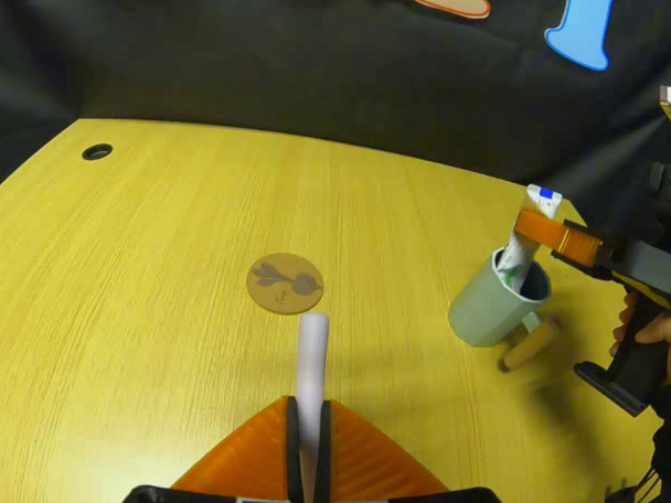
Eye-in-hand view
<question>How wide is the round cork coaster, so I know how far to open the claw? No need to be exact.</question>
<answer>8 centimetres</answer>
